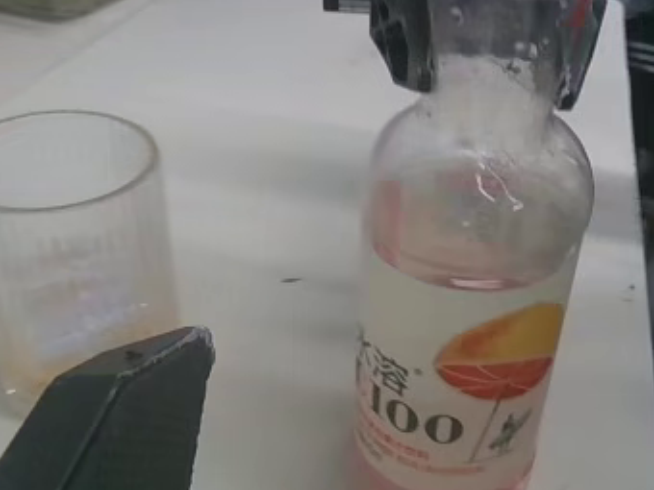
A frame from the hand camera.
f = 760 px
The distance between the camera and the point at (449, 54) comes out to 18.2 cm.
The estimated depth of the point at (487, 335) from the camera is 19.5 cm.
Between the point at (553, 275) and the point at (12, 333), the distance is 17.8 cm.
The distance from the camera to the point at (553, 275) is 19.3 cm.
